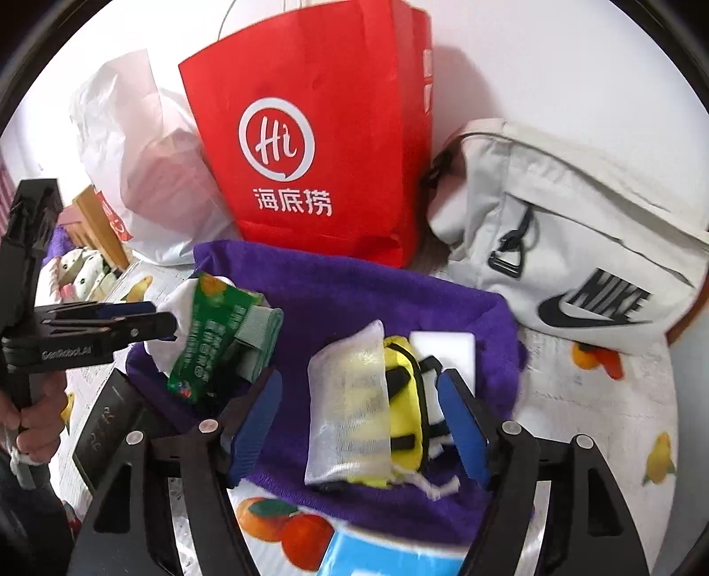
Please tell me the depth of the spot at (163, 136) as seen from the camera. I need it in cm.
23.1
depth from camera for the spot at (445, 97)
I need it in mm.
226
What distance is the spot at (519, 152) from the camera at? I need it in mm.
158
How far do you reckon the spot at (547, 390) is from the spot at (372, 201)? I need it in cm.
23.4
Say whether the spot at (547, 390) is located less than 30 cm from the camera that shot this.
Yes.
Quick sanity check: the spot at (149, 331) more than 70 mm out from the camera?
Yes.
